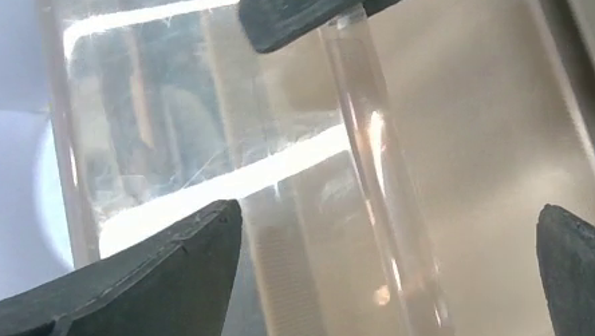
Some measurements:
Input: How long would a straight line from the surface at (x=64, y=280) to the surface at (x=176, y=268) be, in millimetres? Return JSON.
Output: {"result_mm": 19}
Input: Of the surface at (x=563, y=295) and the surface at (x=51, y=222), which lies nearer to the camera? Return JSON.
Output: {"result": "surface at (x=563, y=295)"}
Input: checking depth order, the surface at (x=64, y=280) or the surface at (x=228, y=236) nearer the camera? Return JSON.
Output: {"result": "surface at (x=64, y=280)"}
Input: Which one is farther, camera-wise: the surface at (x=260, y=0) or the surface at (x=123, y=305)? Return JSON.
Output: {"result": "surface at (x=260, y=0)"}
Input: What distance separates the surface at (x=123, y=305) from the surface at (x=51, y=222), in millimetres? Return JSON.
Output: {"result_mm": 669}
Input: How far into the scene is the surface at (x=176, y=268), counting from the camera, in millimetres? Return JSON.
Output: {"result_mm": 112}
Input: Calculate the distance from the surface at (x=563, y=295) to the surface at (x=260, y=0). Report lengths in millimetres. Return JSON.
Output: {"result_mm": 98}
